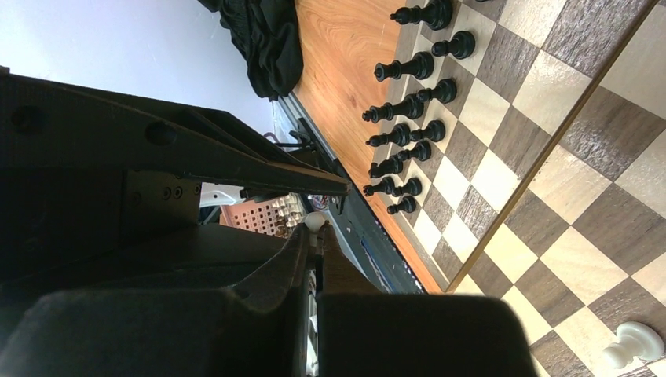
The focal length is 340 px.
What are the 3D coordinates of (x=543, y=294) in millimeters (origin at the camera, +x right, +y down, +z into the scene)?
(122, 62, 192)

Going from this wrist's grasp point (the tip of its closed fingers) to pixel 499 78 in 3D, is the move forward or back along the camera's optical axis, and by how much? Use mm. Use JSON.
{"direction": "forward", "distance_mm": 33}

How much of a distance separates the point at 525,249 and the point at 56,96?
0.222m

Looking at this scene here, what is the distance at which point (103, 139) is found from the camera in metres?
0.098

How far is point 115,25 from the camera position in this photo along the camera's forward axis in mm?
592

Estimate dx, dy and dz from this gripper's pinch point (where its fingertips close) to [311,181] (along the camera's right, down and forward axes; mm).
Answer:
(-1, -21, -12)

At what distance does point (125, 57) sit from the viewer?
634 mm

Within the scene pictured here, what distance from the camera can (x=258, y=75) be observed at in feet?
2.020

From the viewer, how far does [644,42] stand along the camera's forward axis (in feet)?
0.399

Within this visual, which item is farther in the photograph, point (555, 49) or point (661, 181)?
point (555, 49)

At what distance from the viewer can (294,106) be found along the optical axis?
669 mm

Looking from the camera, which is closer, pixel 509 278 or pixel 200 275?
pixel 200 275

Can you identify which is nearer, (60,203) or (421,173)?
(60,203)

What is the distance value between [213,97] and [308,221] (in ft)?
2.312

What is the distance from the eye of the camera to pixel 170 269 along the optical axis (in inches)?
4.75

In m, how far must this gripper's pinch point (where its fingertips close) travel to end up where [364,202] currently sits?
0.319

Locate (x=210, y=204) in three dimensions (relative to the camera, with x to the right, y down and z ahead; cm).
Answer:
(-16.4, 2.5, 46.2)

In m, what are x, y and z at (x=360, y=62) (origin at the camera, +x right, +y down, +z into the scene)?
(0.035, -0.139, 0.378)

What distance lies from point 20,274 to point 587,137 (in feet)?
0.717

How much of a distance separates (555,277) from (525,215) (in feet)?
0.118

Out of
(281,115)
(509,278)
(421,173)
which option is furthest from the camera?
(281,115)

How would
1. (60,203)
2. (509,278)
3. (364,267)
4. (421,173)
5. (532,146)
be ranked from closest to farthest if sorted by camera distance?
(60,203) < (532,146) < (509,278) < (421,173) < (364,267)

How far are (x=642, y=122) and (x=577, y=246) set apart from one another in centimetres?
6.5

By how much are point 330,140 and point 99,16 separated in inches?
17.99

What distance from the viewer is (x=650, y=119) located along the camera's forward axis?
12.6 cm

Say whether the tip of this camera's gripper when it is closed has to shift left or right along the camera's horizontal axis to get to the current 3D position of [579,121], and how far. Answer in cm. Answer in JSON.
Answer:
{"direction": "right", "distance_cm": 11.7}

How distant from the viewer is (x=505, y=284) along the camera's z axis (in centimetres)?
21.6
